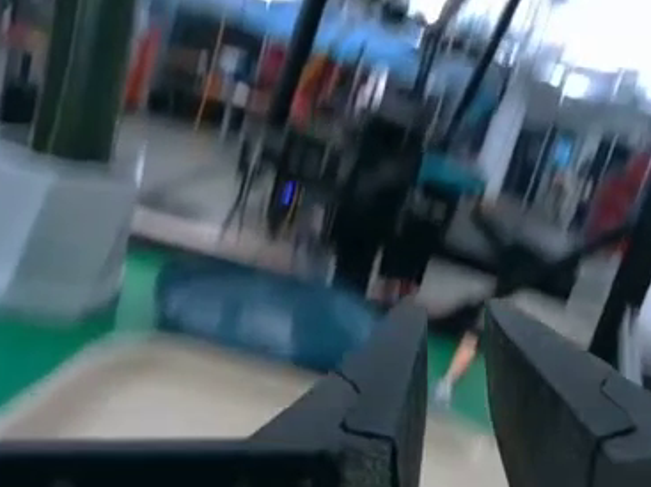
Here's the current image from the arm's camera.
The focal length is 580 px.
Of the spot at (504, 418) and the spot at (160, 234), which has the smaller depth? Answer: The spot at (504, 418)
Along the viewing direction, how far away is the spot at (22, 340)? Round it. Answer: 0.53 meters
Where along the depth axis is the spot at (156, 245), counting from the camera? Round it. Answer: 0.85 meters
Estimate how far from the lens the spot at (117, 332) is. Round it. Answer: 0.58 meters
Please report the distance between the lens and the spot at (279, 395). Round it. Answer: 0.52 meters
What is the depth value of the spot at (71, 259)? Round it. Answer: 0.57 meters
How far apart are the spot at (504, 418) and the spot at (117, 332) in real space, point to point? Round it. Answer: 0.55 meters
